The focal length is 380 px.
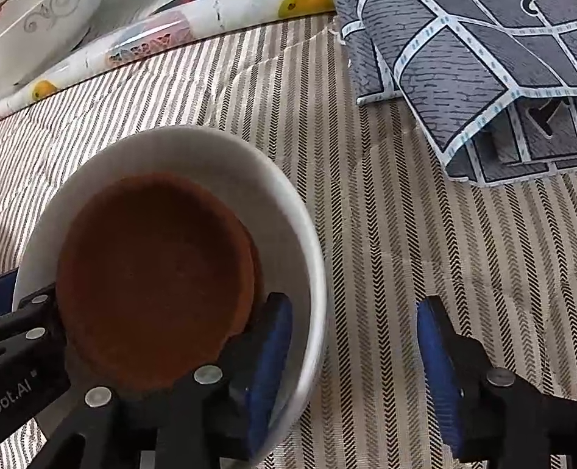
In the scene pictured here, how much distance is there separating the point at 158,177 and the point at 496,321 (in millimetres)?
135

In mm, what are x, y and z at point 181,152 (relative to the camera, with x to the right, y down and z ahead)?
(-39, -28, 128)

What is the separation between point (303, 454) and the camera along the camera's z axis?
0.128 metres

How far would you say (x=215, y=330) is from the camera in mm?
125

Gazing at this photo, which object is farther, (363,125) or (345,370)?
(363,125)

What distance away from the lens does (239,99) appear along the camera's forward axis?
0.689 feet

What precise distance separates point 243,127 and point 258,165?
98 mm

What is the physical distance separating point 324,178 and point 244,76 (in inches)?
3.73

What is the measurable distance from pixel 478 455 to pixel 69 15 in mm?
398

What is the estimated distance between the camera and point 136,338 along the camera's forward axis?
0.117 meters

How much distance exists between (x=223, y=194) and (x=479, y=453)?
0.107 meters

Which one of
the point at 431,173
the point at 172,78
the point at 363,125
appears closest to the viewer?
the point at 431,173

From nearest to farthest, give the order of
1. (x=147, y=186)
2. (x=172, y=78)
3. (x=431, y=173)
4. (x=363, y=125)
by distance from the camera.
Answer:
(x=147, y=186) → (x=431, y=173) → (x=363, y=125) → (x=172, y=78)

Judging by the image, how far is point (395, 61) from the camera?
0.442 ft

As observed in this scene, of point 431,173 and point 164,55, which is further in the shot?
point 164,55

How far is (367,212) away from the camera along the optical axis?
16.1 cm

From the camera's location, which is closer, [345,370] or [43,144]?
[345,370]

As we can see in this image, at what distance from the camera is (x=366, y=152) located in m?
0.174

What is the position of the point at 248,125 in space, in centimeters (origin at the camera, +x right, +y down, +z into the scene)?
(-2.3, -5.9, 19.9)

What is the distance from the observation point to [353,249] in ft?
0.509

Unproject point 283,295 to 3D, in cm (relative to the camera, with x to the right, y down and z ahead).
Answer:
(-0.2, 1.8, 11.2)

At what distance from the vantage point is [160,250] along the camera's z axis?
0.416 feet
